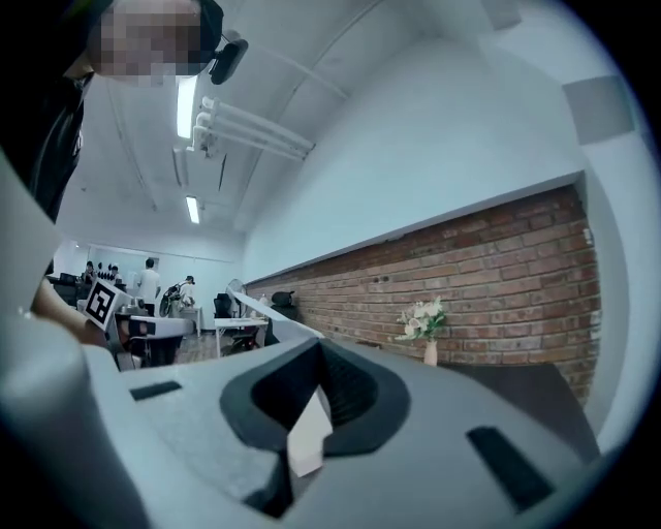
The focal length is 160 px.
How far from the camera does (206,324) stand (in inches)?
144.81

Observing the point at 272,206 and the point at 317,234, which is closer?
the point at 317,234

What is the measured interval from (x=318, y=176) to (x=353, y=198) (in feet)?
2.144

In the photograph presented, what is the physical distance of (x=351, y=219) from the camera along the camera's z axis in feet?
3.327

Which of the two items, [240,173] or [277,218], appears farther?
[240,173]

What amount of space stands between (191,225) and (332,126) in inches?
188.98

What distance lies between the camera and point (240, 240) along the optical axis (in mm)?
4728

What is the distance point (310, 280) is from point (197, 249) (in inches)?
169.81

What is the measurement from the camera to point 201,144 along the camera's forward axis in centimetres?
136.2

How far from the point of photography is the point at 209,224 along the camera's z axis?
4.190m

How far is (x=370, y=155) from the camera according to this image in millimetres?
922

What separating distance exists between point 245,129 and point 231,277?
4107mm

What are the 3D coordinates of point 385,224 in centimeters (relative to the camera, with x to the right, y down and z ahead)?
(34.6, -20.8, 79.8)

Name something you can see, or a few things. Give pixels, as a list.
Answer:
- sheet (307, 437)

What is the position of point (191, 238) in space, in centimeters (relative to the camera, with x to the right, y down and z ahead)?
(-392.0, -74.6, 383.8)

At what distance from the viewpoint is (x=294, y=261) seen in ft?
5.313

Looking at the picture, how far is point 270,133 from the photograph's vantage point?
5.013ft

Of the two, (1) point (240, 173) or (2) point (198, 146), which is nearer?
(2) point (198, 146)
